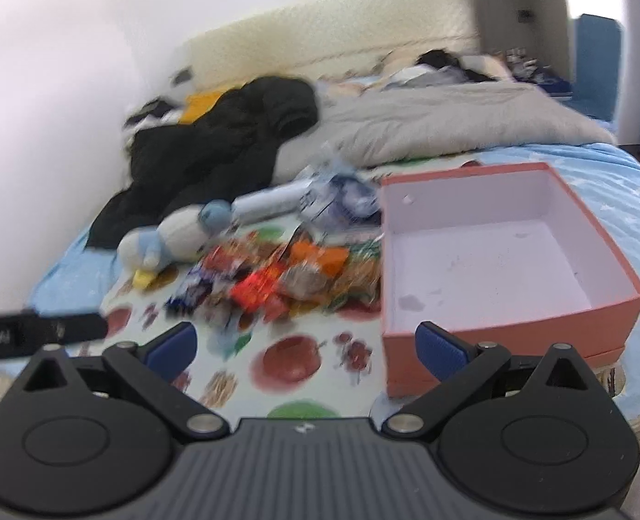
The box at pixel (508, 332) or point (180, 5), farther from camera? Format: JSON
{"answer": "point (180, 5)"}

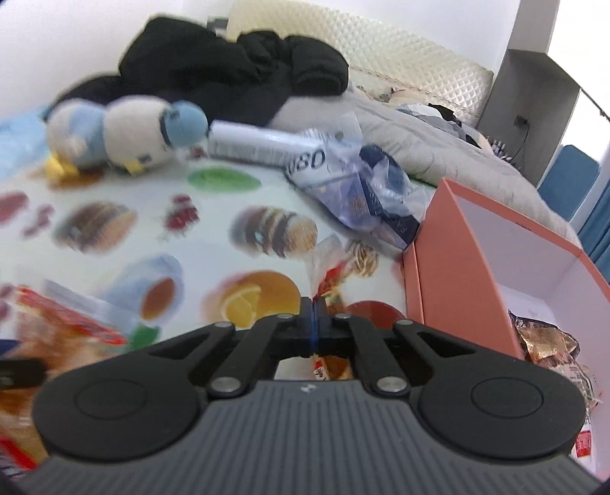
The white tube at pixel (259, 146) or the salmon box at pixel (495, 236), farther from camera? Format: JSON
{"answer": "white tube"}

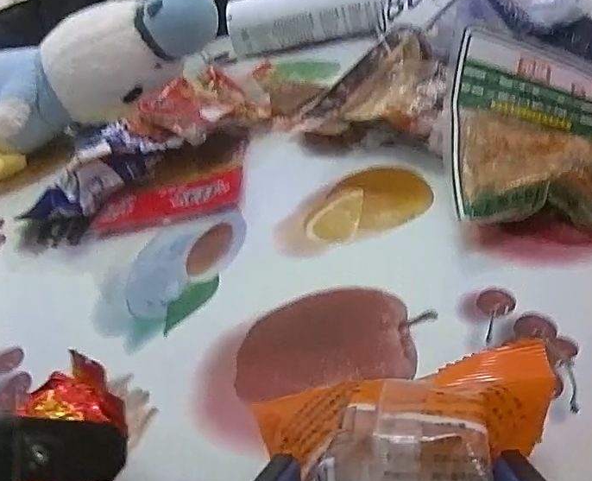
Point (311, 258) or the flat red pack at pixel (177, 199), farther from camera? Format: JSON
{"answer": "flat red pack at pixel (177, 199)"}

